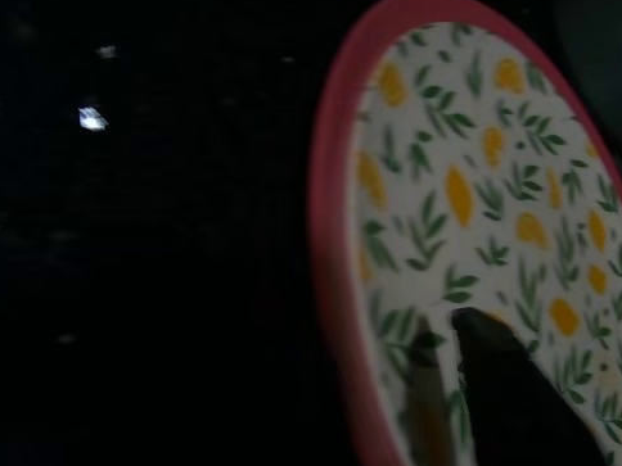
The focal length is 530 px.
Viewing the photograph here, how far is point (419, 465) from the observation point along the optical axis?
9.0cm

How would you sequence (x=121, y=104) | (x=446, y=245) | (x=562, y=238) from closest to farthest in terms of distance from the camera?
(x=121, y=104) → (x=446, y=245) → (x=562, y=238)

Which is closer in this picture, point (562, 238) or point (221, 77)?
point (221, 77)

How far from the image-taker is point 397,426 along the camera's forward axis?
0.295 ft

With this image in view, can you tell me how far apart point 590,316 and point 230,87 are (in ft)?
0.46

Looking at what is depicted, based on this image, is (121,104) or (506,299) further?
(506,299)

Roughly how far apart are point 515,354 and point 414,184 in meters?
0.06

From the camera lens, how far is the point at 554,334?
0.16 meters

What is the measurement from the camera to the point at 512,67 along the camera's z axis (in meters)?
0.18

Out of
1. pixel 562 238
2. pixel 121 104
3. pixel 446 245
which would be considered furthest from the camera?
pixel 562 238

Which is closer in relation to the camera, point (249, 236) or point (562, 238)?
point (249, 236)

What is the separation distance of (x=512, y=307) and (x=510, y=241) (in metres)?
0.02

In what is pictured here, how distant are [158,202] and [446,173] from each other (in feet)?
0.26

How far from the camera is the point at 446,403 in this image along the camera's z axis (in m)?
0.10

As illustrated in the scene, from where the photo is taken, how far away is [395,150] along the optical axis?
0.13 m

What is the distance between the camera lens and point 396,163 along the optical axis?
128mm

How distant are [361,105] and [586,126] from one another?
13.9 cm

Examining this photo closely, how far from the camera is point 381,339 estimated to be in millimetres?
102

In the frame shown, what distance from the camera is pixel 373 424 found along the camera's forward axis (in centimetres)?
8.7

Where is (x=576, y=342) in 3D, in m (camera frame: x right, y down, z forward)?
(0.086, 0.036, 0.164)

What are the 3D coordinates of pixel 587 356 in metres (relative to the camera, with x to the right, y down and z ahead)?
(0.091, 0.041, 0.166)

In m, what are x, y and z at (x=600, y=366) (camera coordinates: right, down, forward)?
(0.097, 0.045, 0.168)

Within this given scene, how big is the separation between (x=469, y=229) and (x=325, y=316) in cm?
6.9
